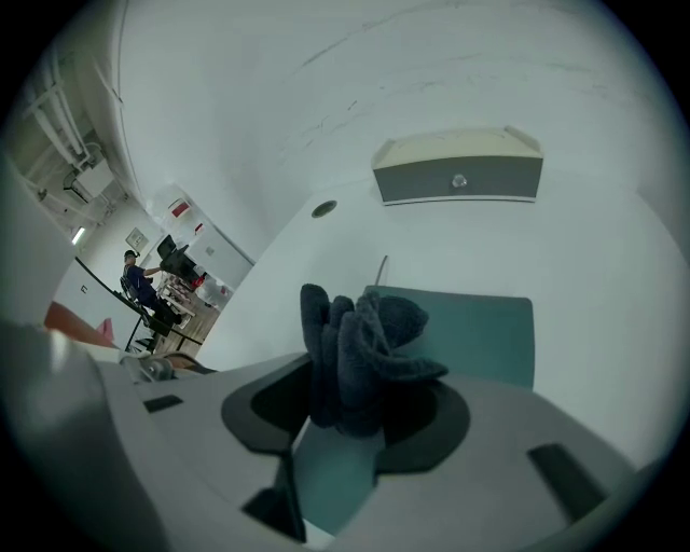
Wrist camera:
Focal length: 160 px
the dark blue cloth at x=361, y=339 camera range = 3.3 inches
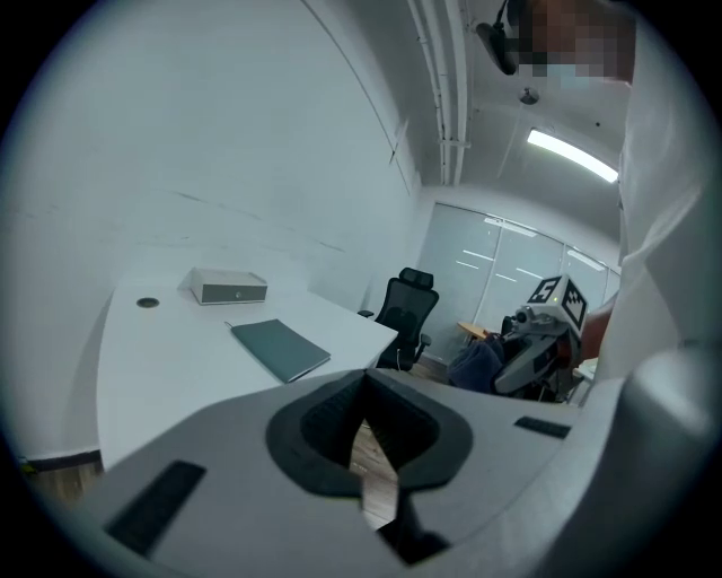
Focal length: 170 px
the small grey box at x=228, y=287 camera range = 17.8 inches
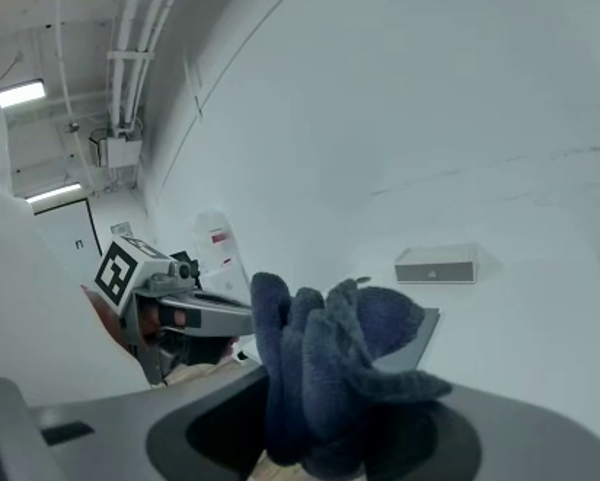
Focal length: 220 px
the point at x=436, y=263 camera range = 21.5 inches
